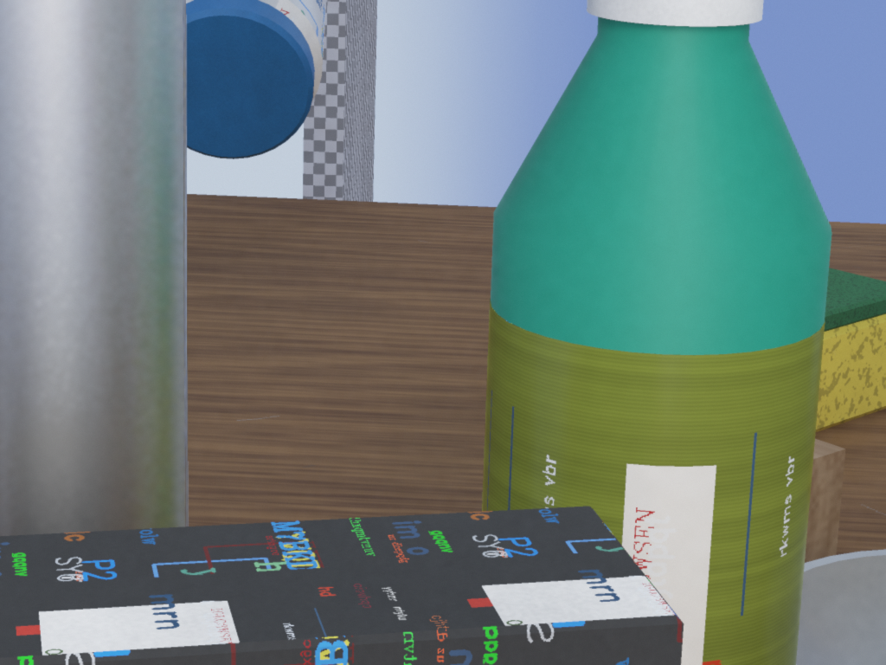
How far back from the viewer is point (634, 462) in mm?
348

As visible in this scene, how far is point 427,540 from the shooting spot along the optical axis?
26.1cm

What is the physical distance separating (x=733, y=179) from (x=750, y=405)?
0.04m

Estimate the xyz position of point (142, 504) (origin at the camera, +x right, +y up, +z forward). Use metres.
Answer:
(-0.047, -0.027, 0.325)

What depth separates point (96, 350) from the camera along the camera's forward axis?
31.3 cm

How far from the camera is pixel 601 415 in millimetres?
347

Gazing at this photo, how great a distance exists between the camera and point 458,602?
243 millimetres

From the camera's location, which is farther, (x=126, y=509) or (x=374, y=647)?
(x=126, y=509)

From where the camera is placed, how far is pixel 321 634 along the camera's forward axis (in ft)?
0.76

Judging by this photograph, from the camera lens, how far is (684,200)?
340 millimetres

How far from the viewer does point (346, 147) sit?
1.79 m

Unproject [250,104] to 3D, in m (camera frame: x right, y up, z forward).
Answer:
(-0.072, 0.085, 0.777)

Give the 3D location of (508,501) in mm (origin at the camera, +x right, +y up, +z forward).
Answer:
(11, -30, 365)

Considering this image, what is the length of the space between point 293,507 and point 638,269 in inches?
8.53

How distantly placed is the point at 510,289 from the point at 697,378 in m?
0.04

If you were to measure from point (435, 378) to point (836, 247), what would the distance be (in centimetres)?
25.0

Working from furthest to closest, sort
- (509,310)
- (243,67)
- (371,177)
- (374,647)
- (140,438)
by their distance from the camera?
(371,177) → (243,67) → (509,310) → (140,438) → (374,647)

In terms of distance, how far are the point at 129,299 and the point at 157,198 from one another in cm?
1.6

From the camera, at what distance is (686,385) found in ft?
1.13

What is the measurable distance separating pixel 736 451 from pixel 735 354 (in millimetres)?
17

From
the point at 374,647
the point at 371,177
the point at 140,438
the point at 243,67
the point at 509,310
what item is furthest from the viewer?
the point at 371,177

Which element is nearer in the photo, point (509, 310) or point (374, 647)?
point (374, 647)

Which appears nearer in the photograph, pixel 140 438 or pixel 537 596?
pixel 537 596
